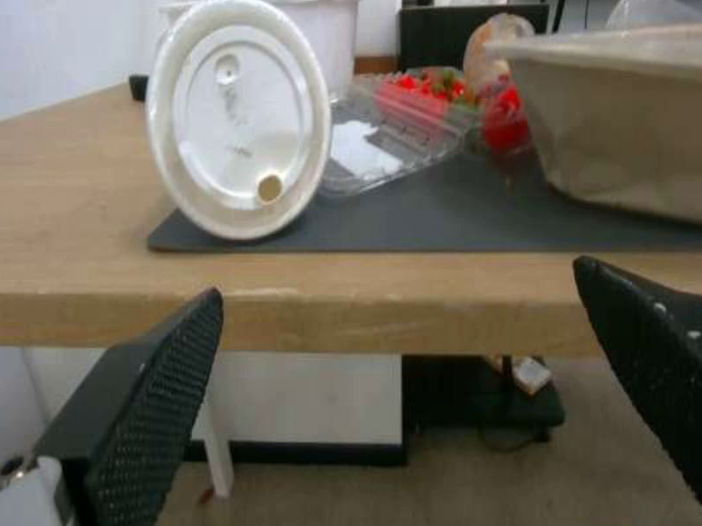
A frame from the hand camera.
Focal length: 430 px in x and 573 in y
Of the surface at column 572, row 154 and the surface at column 564, row 389, nearest the camera position is the surface at column 572, row 154.
From the camera's viewpoint, the closer of the surface at column 603, row 424 and the surface at column 382, row 259 is the surface at column 382, row 259.
From where the picture was taken, the surface at column 466, row 274 is about 0.189 meters away.
Of the two, the surface at column 227, row 9 and the surface at column 101, row 259, the one nearest the camera is the surface at column 227, row 9.
